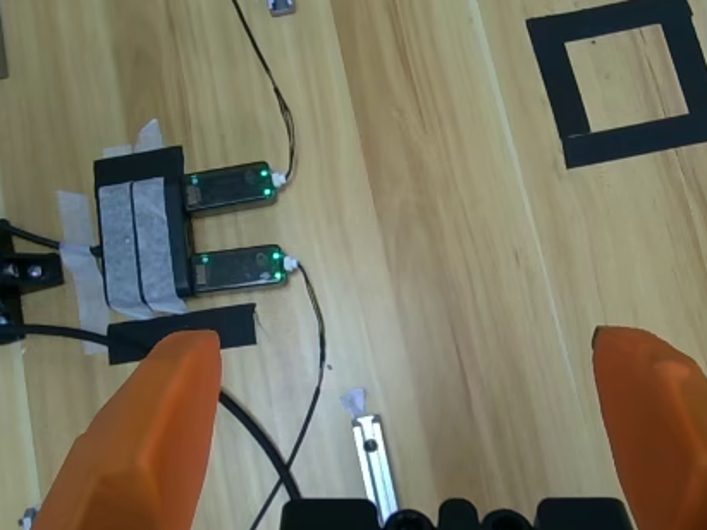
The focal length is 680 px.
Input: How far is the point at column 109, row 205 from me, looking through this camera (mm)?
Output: roughly 402 millimetres
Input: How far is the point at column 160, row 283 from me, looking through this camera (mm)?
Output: roughly 389 millimetres
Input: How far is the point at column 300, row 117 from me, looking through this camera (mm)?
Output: roughly 427 millimetres
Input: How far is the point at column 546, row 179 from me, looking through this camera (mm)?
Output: roughly 409 millimetres
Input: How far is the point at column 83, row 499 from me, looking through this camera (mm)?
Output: roughly 92 millimetres
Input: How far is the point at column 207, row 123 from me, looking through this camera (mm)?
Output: roughly 430 millimetres
